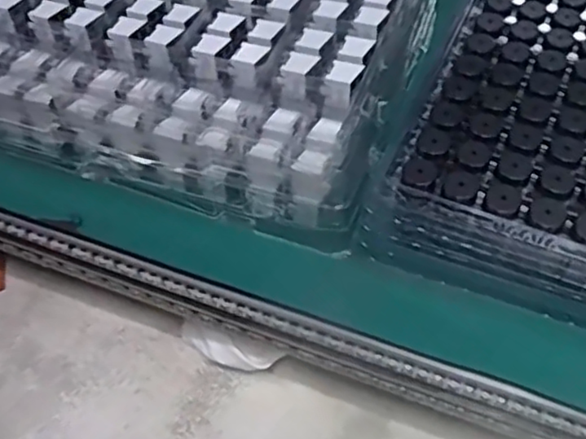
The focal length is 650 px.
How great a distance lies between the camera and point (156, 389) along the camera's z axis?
0.502 m

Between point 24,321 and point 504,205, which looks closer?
point 504,205

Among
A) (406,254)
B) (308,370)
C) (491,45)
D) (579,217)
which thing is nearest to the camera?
(579,217)

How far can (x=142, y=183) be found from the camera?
464 millimetres

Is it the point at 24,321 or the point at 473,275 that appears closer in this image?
the point at 473,275

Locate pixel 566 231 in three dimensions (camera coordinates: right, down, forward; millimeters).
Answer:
(156, 6, 369)

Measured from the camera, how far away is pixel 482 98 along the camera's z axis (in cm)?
42.9

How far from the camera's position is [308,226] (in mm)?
437

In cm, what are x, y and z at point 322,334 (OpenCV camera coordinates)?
(1.9, 7.2, 41.6)

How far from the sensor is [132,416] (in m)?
0.490

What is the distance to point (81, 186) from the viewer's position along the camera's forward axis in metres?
0.491

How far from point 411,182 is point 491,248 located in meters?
0.061

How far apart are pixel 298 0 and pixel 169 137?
158mm

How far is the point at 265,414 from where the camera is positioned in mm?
491

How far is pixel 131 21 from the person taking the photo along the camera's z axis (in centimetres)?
47.9

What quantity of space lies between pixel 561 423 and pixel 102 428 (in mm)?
314

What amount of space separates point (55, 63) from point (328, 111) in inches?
8.58

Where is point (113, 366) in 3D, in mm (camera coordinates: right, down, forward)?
(-141, 114, 518)

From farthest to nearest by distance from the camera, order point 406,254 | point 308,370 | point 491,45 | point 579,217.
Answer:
point 308,370
point 491,45
point 406,254
point 579,217

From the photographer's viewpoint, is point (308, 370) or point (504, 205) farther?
point (308, 370)

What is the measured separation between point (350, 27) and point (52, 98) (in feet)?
0.735

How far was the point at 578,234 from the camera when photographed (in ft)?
1.203

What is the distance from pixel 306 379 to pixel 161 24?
0.295 meters
